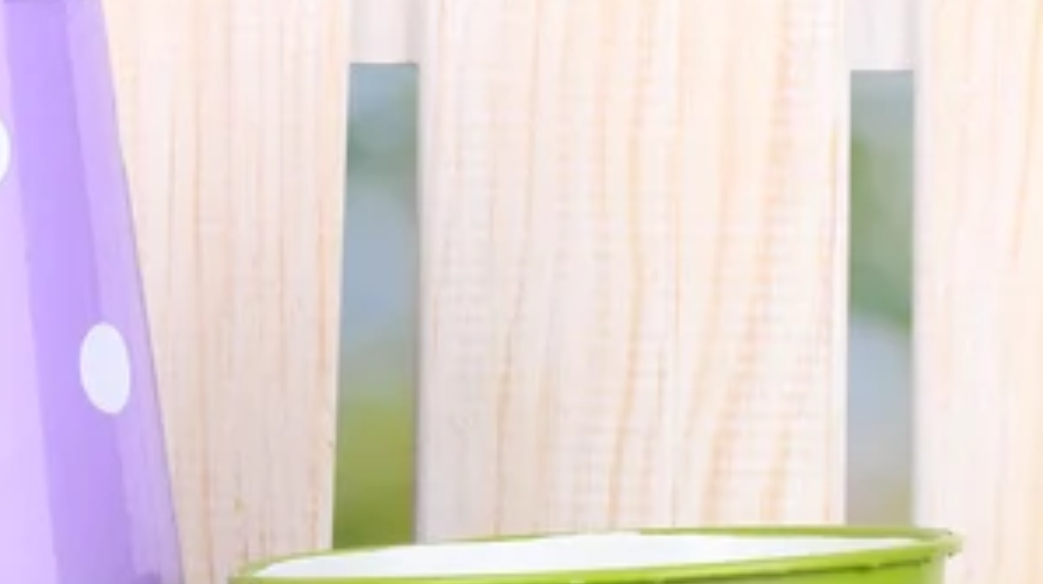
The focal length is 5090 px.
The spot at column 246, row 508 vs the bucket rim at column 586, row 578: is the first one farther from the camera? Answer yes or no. Yes
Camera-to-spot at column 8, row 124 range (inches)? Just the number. 37.9
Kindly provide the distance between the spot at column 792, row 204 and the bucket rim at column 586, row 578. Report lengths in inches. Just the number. 9.3
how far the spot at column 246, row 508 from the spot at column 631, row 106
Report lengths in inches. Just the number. 4.8
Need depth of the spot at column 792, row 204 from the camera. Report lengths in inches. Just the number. 43.6
